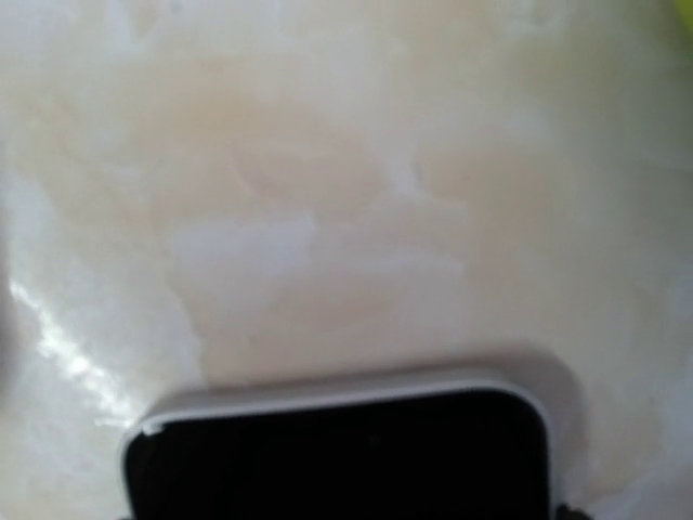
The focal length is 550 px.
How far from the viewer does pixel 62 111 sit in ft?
0.278

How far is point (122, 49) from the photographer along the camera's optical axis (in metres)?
0.084

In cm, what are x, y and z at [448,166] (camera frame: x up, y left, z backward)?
(1.5, -1.7, -8.6)

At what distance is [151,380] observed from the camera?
0.090 m

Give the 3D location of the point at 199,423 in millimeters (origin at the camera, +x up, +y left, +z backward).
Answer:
(-26, 23, -85)

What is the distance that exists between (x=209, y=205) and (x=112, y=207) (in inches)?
0.65

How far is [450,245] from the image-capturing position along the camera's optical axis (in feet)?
0.289

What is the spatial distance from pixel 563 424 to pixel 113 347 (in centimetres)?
8.0

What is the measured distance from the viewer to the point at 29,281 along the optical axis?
0.289 ft

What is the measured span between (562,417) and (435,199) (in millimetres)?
45

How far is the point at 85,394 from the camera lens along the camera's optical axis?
0.091 m

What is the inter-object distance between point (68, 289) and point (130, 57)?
0.040 meters

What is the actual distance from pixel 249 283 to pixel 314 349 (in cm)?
1.5

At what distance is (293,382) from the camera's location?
91 mm

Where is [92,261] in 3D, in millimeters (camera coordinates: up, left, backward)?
(0, 42, -88)

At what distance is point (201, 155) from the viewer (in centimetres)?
8.6

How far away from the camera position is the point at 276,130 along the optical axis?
0.086 meters

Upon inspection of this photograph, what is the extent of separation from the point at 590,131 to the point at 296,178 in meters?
0.049
